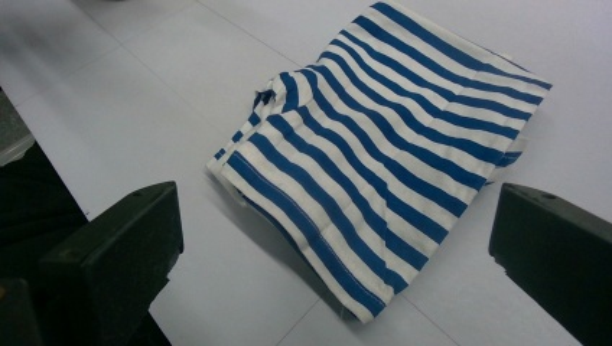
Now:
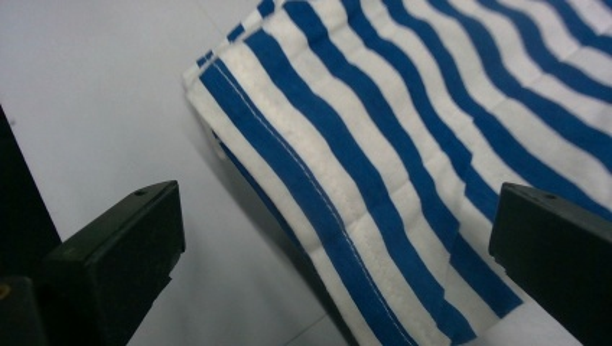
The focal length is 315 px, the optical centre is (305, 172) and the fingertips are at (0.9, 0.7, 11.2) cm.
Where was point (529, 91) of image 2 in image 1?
[411, 145]
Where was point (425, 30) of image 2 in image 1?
[347, 121]
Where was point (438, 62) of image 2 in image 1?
[357, 136]
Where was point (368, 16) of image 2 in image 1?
[314, 117]
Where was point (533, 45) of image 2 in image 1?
[408, 121]
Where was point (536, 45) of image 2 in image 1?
[410, 120]
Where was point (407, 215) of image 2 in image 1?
[355, 222]
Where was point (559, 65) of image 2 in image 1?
[424, 129]
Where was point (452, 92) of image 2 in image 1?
[369, 152]
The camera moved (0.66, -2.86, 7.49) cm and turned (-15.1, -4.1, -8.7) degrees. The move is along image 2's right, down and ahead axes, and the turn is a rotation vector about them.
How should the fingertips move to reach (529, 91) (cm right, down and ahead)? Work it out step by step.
In image 1: (411, 145)
Lens distortion: small
Without the rotation = (411, 145) rotated by (15.1, 4.1, 8.7) degrees = (453, 76)
Parallax in x = 453 - 529 = -76 px
Pixels from centre = 453 - 305 = 148 px
Depth = (focal length * move right - pixels from centre * move ahead) / parallax = (315 * 0.66 - 148 * 7.49) / (-76) = (207.9 - 1108.52) / (-76) = -900.62 / (-76) = 11.9 cm
Right of the camera = (x - centre x) * depth / focal length = (529 - 305) * 11.9 / 315 = 8.5 cm
Down from the camera = (y - centre y) * depth / focal length = (91 - 172) * 11.9 / 315 = -3.1 cm
From the fingertips = (right, down, depth) - fingertips = (8.5, -3.1, 11.9) - (0.9, 0.7, 11.2) = (7.6, -3.8, 0.7) cm
Between the fingers? no
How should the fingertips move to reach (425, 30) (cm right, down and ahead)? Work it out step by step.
In image 1: (347, 121)
Lens distortion: small
Without the rotation = (347, 121) rotated by (15.1, 4.1, 8.7) degrees = (389, 38)
Parallax in x = 389 - 425 = -36 px
Pixels from centre = 389 - 305 = 84 px
Depth = (focal length * move right - pixels from centre * move ahead) / parallax = (315 * 0.66 - 84 * 7.49) / (-36) = (207.9 - 629.16) / (-36) = -421.26 / (-36) = 11.7 cm
Right of the camera = (x - centre x) * depth / focal length = (425 - 305) * 11.7 / 315 = 4.5 cm
Down from the camera = (y - centre y) * depth / focal length = (30 - 172) * 11.7 / 315 = -5.3 cm
From the fingertips = (right, down, depth) - fingertips = (4.5, -5.3, 11.7) - (0.9, 0.7, 11.2) = (3.6, -6.0, 0.5) cm
Between the fingers? no
